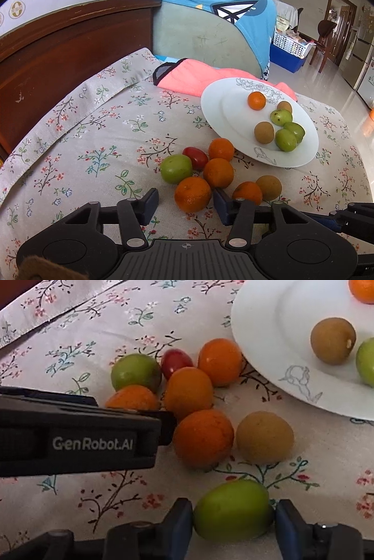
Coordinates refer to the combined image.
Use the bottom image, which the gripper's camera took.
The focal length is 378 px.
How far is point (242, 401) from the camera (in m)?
0.23
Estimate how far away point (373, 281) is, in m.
0.25
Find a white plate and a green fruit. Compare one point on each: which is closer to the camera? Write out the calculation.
White plate: pixel (278, 317), depth: about 26.4 cm
Green fruit: pixel (232, 510), depth: about 13.4 cm
Depths: 13.4 < 26.4
Answer: green fruit
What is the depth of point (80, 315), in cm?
34.8
